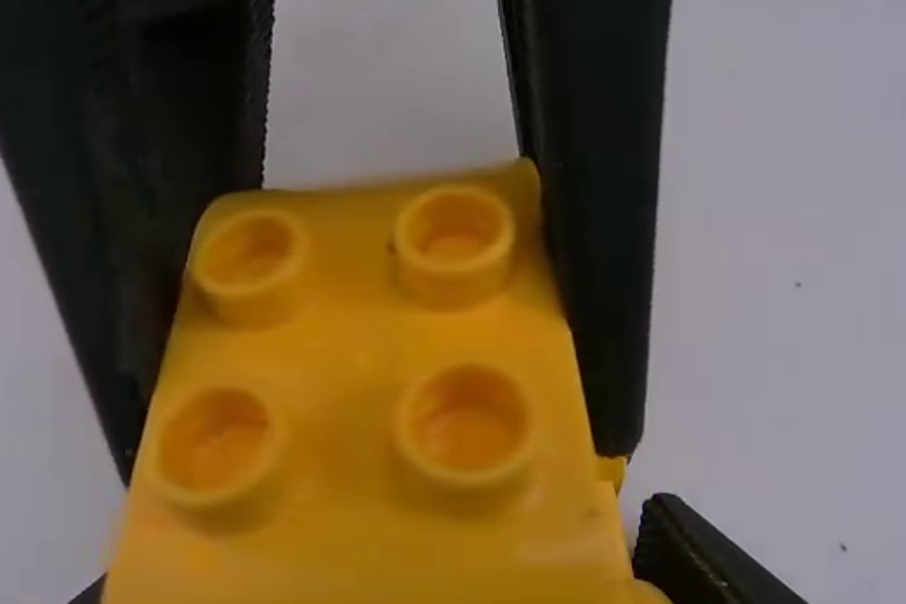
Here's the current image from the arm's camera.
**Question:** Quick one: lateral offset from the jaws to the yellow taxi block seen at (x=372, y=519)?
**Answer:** The side offset from the fingertips to the yellow taxi block works out to 4mm left.

